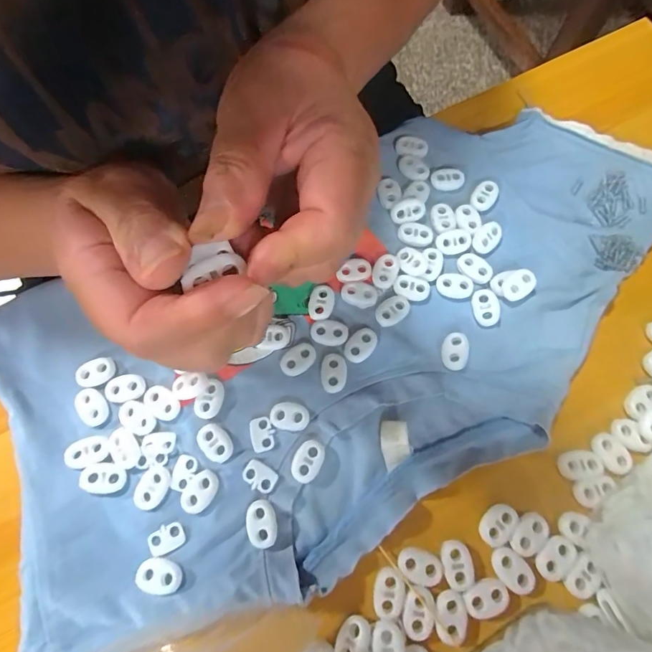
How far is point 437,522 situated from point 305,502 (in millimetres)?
70

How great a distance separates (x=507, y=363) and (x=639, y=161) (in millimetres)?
171

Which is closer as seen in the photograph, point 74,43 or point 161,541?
point 74,43

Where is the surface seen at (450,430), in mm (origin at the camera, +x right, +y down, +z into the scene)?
(69, 57, 237)

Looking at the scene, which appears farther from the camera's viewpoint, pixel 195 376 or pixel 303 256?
pixel 195 376

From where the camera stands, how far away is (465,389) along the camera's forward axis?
24.1 cm

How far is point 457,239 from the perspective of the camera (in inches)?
10.35

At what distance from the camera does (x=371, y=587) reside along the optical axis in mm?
219

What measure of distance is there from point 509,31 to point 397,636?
1255 mm

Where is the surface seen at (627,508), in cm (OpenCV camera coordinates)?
(14.1, 8.5, 20.1)

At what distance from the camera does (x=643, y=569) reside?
17.9 centimetres

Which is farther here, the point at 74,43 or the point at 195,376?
the point at 195,376

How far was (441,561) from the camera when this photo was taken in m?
0.218

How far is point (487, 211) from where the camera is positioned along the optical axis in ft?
0.899

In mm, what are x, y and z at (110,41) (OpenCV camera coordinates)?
(-94, -125, 175)

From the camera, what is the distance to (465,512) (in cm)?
22.7

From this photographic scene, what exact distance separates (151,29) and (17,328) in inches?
7.49

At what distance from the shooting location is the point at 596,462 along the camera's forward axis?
22.8 cm

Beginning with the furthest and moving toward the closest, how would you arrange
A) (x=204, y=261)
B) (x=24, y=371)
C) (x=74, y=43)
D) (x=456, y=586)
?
(x=24, y=371), (x=456, y=586), (x=74, y=43), (x=204, y=261)

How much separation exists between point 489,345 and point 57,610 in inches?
10.18

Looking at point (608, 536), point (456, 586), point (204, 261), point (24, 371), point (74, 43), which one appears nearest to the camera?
point (204, 261)

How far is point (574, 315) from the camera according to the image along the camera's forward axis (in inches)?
9.77

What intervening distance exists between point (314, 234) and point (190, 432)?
0.156 meters
